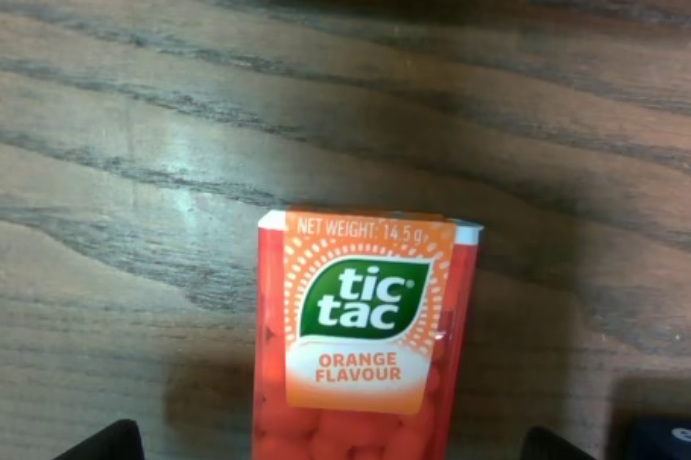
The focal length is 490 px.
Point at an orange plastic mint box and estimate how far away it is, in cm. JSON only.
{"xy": [366, 274], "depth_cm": 8.4}
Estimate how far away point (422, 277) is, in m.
0.084
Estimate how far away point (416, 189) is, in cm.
9.6
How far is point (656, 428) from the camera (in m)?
0.099
